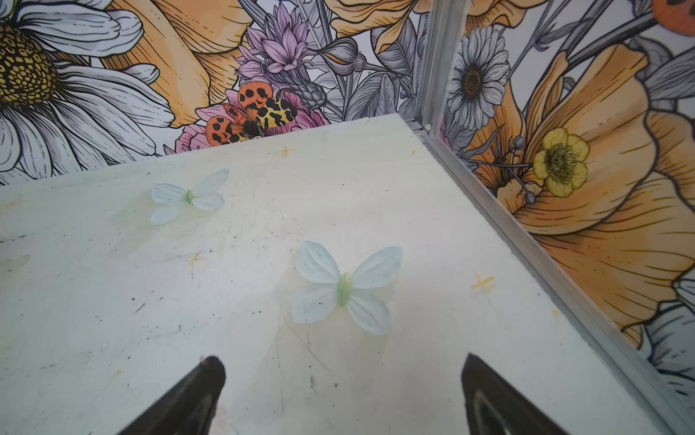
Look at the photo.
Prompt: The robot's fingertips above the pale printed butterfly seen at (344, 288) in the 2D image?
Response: No.

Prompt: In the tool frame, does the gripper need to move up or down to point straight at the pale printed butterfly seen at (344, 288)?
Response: Go down.

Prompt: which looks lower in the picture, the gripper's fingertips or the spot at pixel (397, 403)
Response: In the picture, the spot at pixel (397, 403) appears lower than the gripper's fingertips.

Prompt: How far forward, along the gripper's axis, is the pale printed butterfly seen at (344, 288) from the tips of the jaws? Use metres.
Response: About 0.107 metres along the axis.

